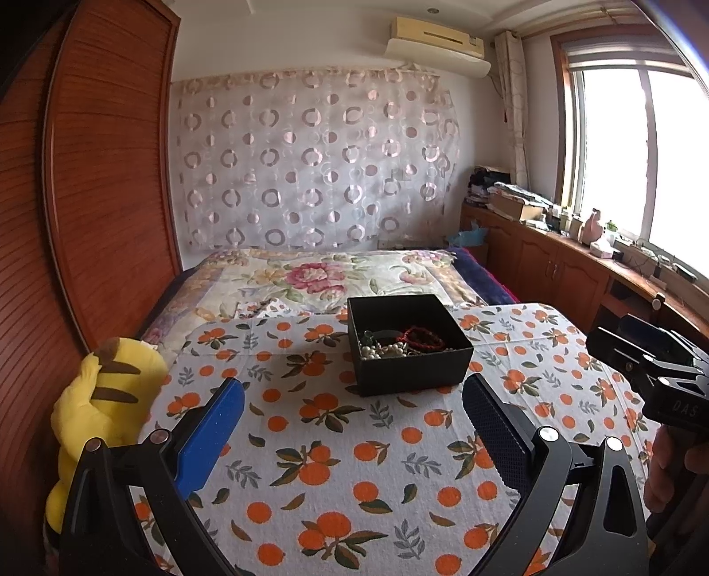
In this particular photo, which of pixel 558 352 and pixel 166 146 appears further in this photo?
pixel 166 146

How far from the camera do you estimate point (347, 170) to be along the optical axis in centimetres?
192.1

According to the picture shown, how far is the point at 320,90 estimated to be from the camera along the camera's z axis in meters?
1.576

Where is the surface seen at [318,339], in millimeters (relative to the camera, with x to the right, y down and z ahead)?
(-50, 53, 381)

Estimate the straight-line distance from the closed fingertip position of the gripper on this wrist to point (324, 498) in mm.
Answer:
143

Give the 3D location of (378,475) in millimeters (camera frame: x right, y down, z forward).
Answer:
(21, 154, 206)

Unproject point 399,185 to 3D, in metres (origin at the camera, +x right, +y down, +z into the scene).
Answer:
(0.355, -0.927, 2.022)

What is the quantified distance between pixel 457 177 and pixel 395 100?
82.6cm

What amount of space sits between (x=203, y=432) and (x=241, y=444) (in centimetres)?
19.5

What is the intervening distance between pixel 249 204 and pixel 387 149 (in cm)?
115.5

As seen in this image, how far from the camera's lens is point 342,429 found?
25.2 centimetres

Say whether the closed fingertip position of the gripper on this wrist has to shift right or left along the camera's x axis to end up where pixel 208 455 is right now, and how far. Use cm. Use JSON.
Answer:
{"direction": "left", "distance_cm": 4.7}

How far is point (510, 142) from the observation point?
1695 millimetres

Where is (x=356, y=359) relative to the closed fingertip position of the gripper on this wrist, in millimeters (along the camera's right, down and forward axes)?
(3, 30, 173)

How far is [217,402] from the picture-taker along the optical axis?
84 millimetres

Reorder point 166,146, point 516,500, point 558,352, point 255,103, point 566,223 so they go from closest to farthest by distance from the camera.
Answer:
point 516,500
point 558,352
point 166,146
point 566,223
point 255,103

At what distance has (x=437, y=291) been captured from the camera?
3.644 ft

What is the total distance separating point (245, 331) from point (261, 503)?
264 millimetres

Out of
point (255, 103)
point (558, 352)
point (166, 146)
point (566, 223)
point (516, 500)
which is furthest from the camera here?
point (255, 103)

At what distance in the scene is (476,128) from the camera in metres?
1.844

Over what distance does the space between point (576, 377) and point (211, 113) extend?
241.9cm

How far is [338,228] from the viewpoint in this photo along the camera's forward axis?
2.132m

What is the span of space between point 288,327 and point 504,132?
2506mm

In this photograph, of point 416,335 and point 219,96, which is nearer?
point 416,335

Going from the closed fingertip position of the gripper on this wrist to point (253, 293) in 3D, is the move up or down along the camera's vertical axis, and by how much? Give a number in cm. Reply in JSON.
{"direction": "up", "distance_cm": 6.8}

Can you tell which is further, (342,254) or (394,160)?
(394,160)

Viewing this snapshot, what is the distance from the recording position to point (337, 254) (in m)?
1.422
